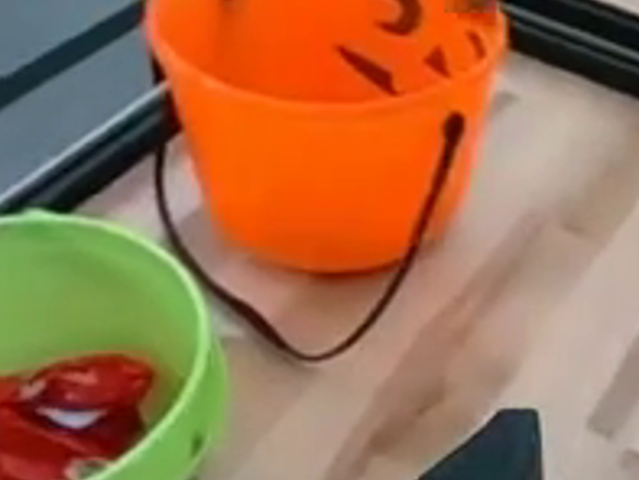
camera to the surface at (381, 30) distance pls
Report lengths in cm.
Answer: The surface at (381, 30) sits about 65.0 centimeters away.
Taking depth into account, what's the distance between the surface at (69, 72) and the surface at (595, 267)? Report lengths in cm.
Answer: Roughly 177.0 centimeters in a straight line.
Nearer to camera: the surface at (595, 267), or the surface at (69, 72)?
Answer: The surface at (595, 267) is closest.
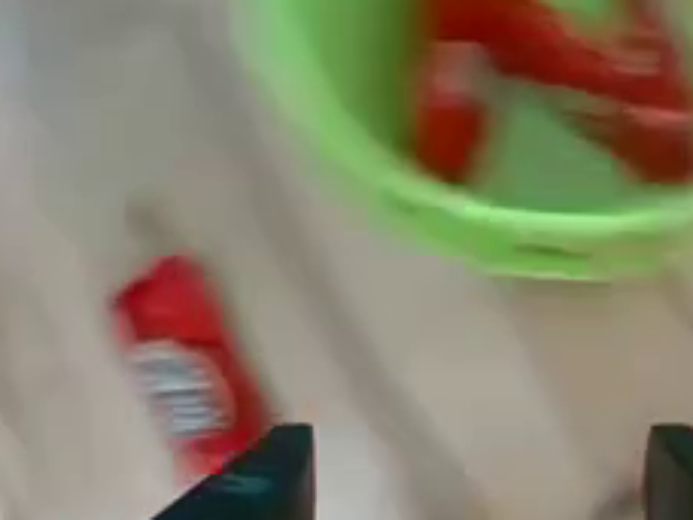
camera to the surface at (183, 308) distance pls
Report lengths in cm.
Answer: The surface at (183, 308) sits about 31.8 centimeters away.
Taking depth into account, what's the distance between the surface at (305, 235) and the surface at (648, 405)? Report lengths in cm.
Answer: Roughly 12.5 centimeters in a straight line.
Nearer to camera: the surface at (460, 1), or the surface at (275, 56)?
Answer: The surface at (275, 56) is closest.
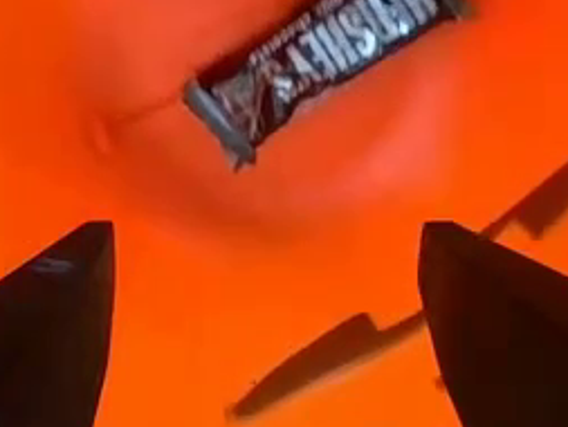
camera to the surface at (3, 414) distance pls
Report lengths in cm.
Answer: The surface at (3, 414) sits about 6.3 centimeters away.
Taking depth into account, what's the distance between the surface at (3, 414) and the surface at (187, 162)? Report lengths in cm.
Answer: Roughly 16.8 centimeters in a straight line.
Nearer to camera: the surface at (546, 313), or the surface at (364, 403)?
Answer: The surface at (546, 313) is closest.
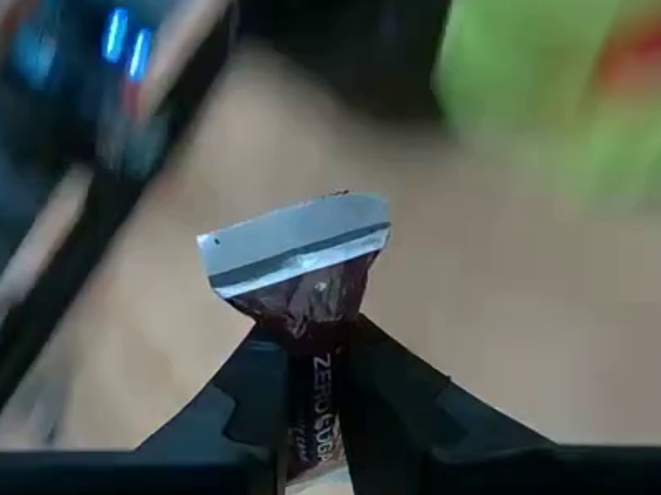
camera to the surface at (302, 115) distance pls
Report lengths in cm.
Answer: The surface at (302, 115) sits about 48.8 centimeters away.
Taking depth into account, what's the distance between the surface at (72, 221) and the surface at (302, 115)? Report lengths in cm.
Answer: Roughly 29.8 centimeters in a straight line.
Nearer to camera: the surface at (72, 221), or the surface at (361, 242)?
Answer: The surface at (361, 242) is closest.
